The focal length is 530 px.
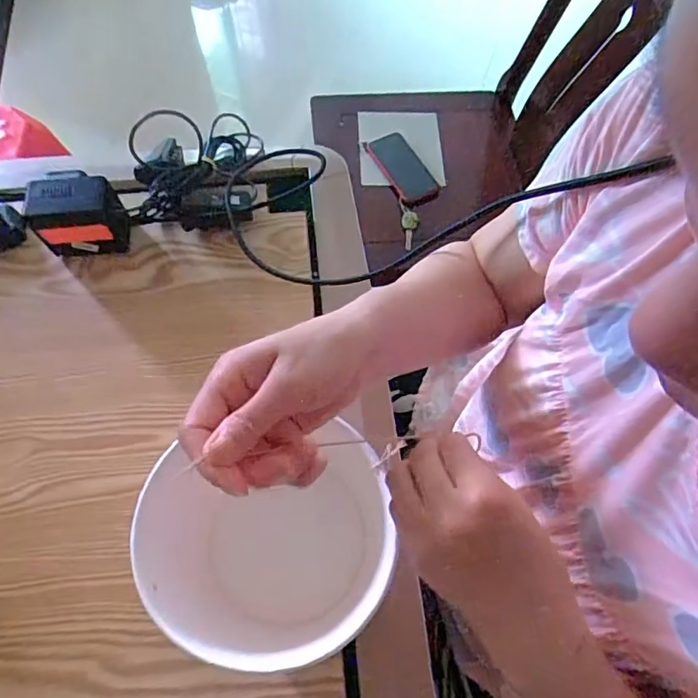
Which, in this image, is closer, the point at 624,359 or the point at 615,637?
the point at 624,359

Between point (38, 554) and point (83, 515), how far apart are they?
0.146ft

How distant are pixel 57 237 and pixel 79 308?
73 mm

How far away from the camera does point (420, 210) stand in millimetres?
1009

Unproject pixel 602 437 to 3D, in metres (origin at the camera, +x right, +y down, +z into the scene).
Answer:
(0.150, 0.053, 0.314)

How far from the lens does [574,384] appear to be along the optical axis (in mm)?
325

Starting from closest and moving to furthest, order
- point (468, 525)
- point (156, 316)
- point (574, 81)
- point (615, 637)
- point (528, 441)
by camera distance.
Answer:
point (468, 525)
point (615, 637)
point (528, 441)
point (156, 316)
point (574, 81)

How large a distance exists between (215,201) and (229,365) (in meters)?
0.347

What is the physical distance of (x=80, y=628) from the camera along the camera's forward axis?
0.427 meters

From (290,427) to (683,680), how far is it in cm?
25.1

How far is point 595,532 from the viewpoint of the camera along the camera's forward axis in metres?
0.325

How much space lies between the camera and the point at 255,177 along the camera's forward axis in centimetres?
61.3

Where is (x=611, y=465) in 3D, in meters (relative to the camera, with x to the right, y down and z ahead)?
(0.154, 0.068, 0.311)

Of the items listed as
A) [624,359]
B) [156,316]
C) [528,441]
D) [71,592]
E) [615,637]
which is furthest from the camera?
[156,316]

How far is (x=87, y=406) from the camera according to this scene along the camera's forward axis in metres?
0.503

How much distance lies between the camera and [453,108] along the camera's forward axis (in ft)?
3.549

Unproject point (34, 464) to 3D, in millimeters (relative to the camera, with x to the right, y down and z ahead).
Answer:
(-284, 104, 481)

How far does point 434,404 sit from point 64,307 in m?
0.418

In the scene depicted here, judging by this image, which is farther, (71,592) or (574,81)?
(574,81)

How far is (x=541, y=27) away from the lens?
1014mm

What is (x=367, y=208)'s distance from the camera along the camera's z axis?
1001 mm

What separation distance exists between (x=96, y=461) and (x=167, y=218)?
256 mm

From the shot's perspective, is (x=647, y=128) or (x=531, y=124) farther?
(x=531, y=124)
